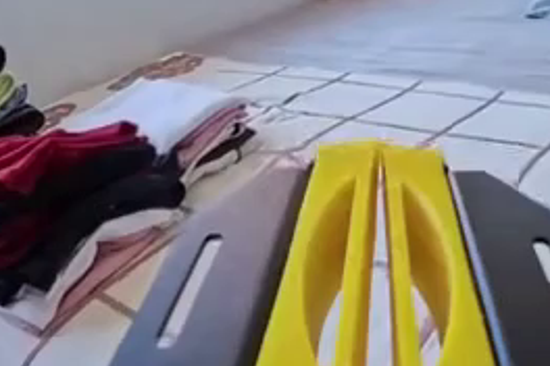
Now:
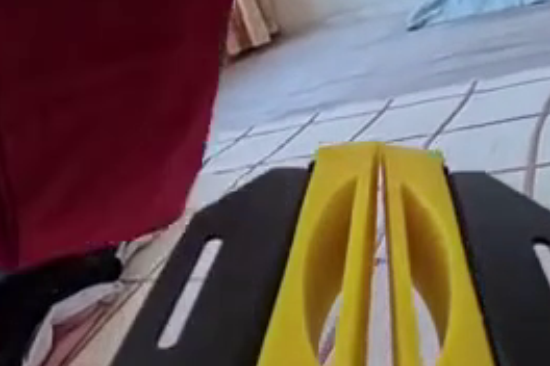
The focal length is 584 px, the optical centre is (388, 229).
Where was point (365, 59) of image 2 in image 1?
[478, 34]
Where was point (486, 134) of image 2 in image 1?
out of view
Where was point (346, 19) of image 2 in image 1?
out of view
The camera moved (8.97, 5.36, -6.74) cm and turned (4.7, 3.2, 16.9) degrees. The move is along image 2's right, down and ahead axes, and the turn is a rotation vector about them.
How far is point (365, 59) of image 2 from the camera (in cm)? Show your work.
In image 1: (478, 34)
Lens distortion: too large to triangulate
Depth ≈ 183.0 cm
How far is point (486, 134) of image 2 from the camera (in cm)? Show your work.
In image 1: out of view, so can't triangulate
Depth ≈ 99.4 cm
